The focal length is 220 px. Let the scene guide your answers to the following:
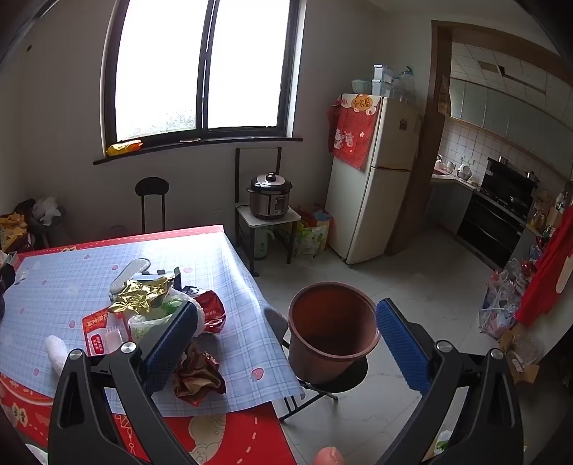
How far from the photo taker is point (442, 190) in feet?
8.068

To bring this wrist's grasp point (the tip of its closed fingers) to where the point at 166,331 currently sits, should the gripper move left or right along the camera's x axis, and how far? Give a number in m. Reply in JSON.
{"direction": "left", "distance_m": 0.055}

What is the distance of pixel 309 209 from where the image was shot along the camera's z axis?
203.2 cm

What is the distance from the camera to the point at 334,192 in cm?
182.2

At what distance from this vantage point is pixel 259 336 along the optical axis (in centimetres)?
41.1

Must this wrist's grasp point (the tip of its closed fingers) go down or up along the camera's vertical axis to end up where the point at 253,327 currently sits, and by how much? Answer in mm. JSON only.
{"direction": "down", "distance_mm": 151}

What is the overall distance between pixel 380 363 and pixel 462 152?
3.337 meters

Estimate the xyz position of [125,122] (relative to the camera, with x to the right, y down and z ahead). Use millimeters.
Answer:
(-1117, -812, 1081)

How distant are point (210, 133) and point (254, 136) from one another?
0.352 metres

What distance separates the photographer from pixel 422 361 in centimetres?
6.5

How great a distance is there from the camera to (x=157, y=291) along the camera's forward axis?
1.271 feet

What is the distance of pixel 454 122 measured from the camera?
2.387 metres

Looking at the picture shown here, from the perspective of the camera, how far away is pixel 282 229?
1887mm

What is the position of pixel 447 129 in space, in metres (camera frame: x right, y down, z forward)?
(2.660, -1.782, 2.564)

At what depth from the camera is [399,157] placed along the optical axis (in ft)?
4.619

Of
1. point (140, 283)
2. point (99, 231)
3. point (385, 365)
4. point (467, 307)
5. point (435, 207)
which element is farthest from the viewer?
point (435, 207)

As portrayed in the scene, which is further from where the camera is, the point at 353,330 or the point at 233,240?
the point at 233,240

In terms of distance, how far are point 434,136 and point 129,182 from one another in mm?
2413

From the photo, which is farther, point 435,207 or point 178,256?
point 435,207

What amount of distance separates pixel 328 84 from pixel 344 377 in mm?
1966

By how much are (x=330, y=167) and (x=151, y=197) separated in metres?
1.540

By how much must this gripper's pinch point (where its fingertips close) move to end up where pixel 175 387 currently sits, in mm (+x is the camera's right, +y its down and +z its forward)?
(-202, 238, 170)

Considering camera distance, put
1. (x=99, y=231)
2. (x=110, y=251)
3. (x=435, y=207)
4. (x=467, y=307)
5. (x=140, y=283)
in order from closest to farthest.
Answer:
(x=140, y=283)
(x=110, y=251)
(x=99, y=231)
(x=467, y=307)
(x=435, y=207)

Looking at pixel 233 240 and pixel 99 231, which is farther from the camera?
pixel 233 240

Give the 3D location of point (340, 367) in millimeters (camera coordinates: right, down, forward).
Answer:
(150, 354, 513)

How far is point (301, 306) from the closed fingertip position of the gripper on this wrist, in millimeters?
514

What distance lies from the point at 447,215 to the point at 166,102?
3.512 metres
